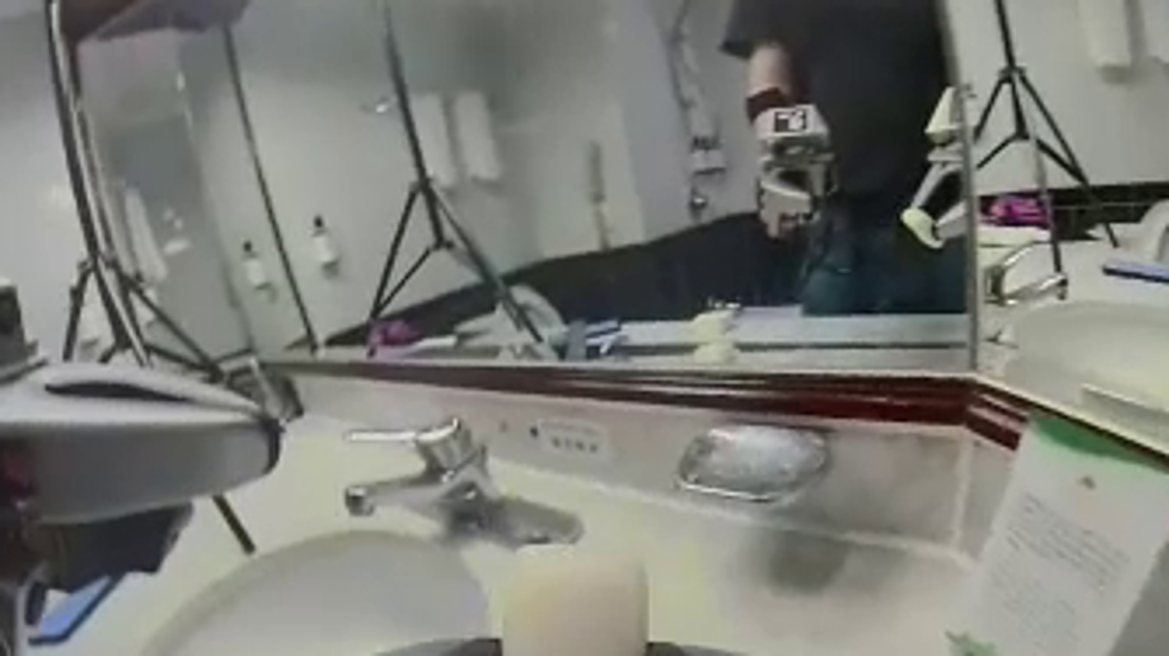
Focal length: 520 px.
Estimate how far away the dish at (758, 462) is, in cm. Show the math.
Actual size ~ 10.6 cm
Edge pixels: (682, 456), (825, 471)
Apparent size = sqrt((825 - 682)**2 + (471 - 456)**2) = 144 px
Depth = focal length * actual size / apparent size = 520 * 10.6 / 144 = 38.3 cm
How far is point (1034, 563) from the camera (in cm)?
20.8
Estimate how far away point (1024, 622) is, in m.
0.208
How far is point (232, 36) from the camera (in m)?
1.347
